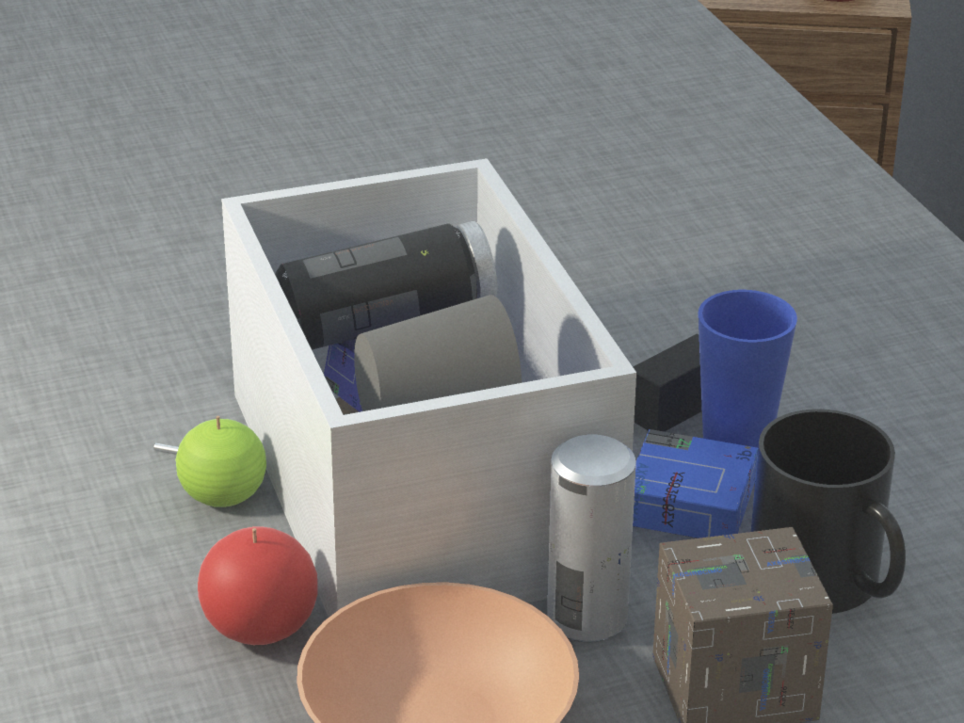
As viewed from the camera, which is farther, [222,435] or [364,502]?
[222,435]

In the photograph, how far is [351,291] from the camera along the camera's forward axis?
5.074 feet

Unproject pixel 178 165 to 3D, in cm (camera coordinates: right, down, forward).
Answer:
(-27.1, -17.5, 200.3)

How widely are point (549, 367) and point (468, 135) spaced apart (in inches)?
21.30

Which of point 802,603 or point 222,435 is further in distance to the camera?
point 222,435

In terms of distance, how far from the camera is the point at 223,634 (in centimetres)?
143.9

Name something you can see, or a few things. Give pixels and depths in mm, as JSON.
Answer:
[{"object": "cup", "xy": [743, 362], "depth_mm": 1566}, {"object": "jar", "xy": [387, 281], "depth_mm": 1552}]

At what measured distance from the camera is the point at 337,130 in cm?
206.0

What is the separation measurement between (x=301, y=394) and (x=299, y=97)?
73.2 centimetres

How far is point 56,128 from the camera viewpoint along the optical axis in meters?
2.060

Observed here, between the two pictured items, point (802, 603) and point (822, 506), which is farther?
point (822, 506)

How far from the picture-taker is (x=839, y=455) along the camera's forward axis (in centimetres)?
151.5

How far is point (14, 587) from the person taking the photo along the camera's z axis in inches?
59.24

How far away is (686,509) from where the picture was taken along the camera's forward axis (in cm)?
154.2

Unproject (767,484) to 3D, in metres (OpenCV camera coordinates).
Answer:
(0.186, 0.080, 1.458)

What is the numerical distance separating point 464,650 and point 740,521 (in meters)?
0.240

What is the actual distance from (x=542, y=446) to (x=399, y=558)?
0.117m

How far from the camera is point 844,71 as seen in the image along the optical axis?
2.784 metres
